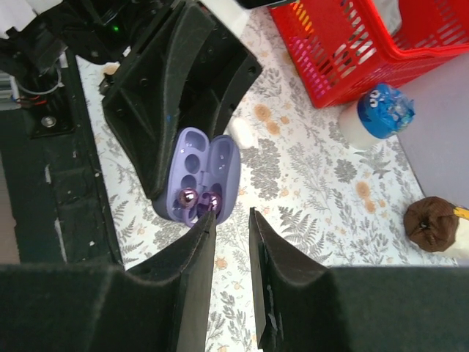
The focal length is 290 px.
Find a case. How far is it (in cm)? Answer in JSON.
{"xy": [206, 166], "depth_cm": 19.9}
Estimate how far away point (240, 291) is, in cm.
49.9
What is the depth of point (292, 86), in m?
0.671
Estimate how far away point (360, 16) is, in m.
0.471
